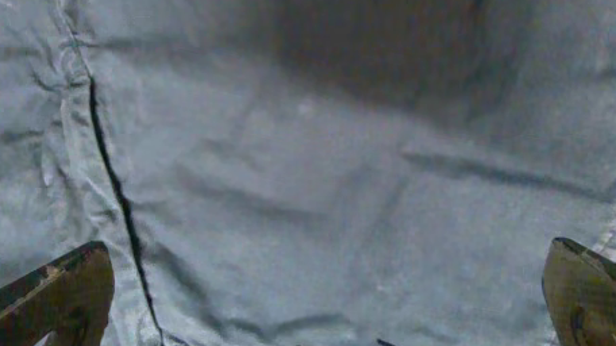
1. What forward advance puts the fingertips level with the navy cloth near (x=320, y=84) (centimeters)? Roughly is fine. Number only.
12
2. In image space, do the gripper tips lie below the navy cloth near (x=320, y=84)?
yes
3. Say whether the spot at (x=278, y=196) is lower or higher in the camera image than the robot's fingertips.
higher
